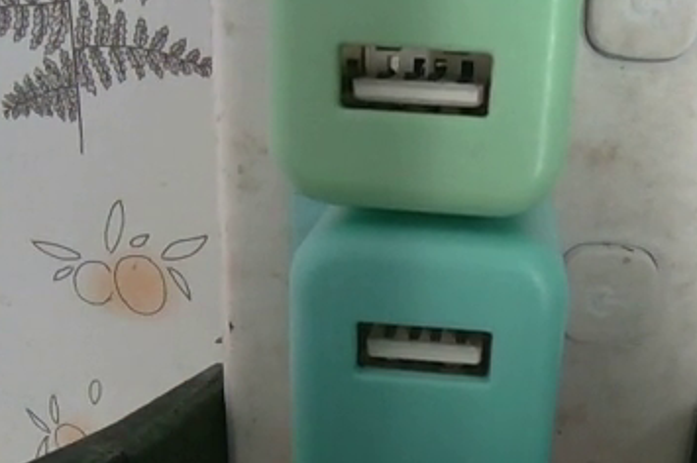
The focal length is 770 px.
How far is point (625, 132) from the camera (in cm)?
10.5
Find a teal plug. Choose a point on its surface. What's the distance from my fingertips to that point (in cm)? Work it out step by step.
Where the fingertips would meet: pixel (456, 385), depth ≈ 14.9 cm
Teal plug: pixel (428, 316), depth ≈ 8.1 cm
Ahead = object depth - fingertip depth = 8.1 - 14.9 = -6.8 cm
Right of the fingertips ≈ -0.3 cm
Down from the fingertips ≈ -1.6 cm
Total distance = sqrt(ahead^2 + right^2 + down^2) = sqrt((-6.8)^2 + (-0.3)^2 + (-1.6)^2) = 7.0 cm
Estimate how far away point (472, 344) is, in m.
0.08
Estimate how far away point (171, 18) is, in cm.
13.9
